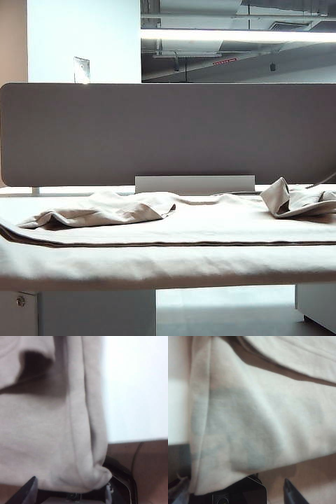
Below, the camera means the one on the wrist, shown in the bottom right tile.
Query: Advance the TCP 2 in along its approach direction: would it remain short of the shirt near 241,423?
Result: no
